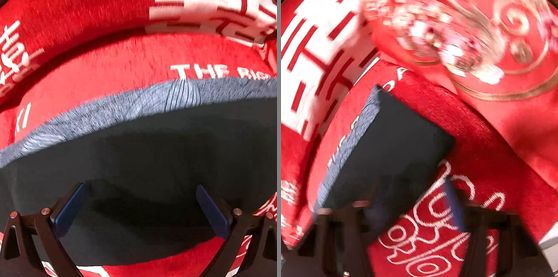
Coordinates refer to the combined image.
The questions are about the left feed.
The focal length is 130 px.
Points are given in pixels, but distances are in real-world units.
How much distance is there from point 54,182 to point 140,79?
0.17m

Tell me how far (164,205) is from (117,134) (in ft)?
0.29

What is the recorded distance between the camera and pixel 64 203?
76 mm

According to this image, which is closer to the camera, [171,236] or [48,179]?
[171,236]

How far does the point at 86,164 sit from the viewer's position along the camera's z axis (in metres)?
0.14

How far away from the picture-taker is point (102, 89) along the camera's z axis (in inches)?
6.32

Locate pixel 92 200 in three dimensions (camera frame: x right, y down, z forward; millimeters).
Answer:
(-51, 68, 128)

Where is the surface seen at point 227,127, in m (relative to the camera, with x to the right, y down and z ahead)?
(0.108, -0.015, 0.134)

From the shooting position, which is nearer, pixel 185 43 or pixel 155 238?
pixel 155 238

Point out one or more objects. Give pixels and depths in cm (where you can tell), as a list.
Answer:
- pants (160, 170): 12.9 cm
- heathered grey waistband (117, 111)
- red blanket (96, 70): 17.2 cm

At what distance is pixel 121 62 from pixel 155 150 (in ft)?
0.45

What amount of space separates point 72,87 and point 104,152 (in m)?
0.12

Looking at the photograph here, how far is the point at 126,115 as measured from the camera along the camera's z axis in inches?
5.67

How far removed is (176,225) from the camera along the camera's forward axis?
0.355ft

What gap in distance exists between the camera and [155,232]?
11.0 centimetres

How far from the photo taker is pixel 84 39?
0.528 feet

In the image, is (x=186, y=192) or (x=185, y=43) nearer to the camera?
(x=186, y=192)

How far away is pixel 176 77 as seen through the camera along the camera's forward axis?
0.500 ft
